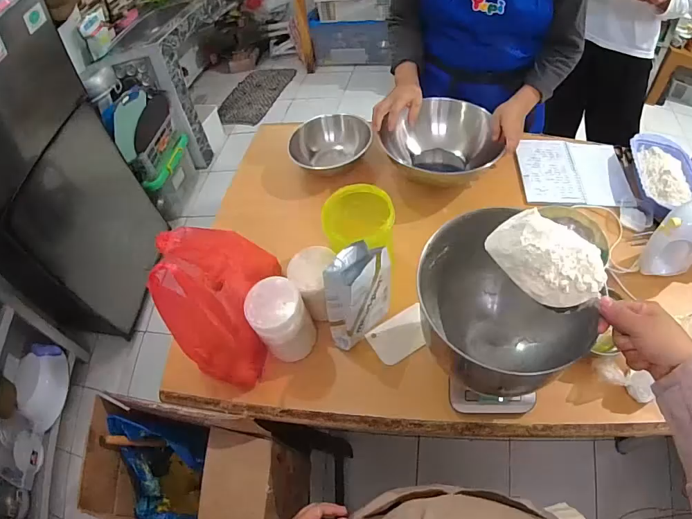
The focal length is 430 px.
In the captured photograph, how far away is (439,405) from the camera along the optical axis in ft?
2.031

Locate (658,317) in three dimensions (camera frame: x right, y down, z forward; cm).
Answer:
(31.0, 5.2, 34.1)

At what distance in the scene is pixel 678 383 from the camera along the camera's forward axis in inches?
11.85

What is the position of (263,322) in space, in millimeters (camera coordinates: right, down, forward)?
(-126, 89, 630)

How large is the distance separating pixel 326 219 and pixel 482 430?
0.418 m

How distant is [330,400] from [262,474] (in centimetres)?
17.2

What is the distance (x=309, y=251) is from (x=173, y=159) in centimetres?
146.7

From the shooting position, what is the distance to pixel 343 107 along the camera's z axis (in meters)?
2.341

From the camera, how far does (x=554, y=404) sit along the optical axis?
59.1 cm

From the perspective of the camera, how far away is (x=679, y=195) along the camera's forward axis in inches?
28.70

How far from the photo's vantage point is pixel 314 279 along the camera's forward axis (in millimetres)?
663

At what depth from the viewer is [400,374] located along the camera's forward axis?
66.9 centimetres

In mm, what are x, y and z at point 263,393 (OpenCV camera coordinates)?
(-150, 218, 696)

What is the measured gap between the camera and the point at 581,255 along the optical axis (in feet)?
1.270

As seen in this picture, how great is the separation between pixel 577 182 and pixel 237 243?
718mm

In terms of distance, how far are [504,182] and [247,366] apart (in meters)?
0.641

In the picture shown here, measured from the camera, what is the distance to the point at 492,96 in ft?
2.845
